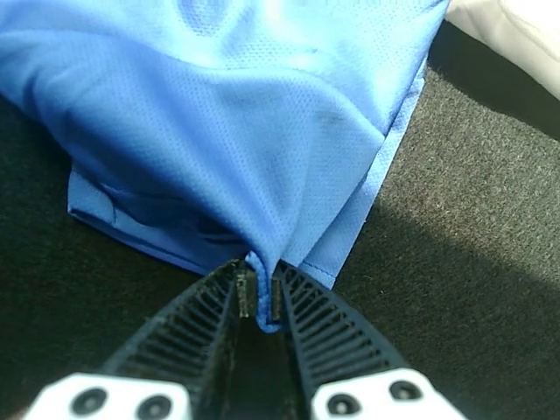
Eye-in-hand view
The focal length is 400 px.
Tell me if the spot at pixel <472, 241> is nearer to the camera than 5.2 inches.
nope

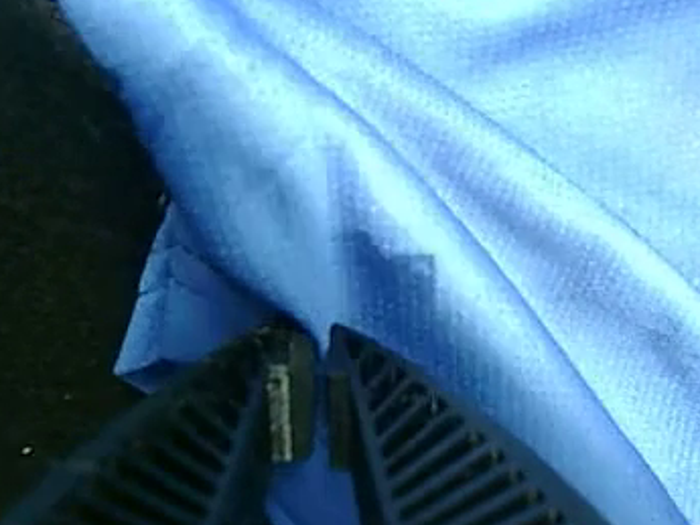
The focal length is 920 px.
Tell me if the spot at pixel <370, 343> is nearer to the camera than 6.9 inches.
yep

